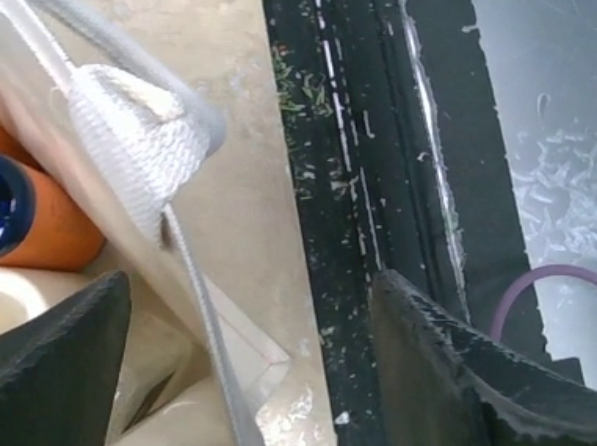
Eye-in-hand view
Query: How far does the spot at pixel (337,136) lie from the point of view of this shot? Roughly is fine.
Result: From where the picture was taken, the spot at pixel (337,136) is about 17 inches away.
Query: how far away is the spot at pixel (583,163) from the camera in this shot
Roughly is fine.
Result: The spot at pixel (583,163) has a depth from the camera of 17 inches.
Query: Tell me the distance from the camera to the spot at pixel (212,60). Roughly is fine.
Result: From the viewpoint of this photo, the spot at pixel (212,60) is 17 inches away.
Query: For the spot at pixel (229,129) and the spot at pixel (484,352), how much farther from the camera is the first? Roughly is fine.
Result: Behind the spot at pixel (484,352), at a greater camera distance, sits the spot at pixel (229,129), by 13 inches.
Query: Has the spot at pixel (328,258) got more than 30 inches of space between it and the camera?
Result: No
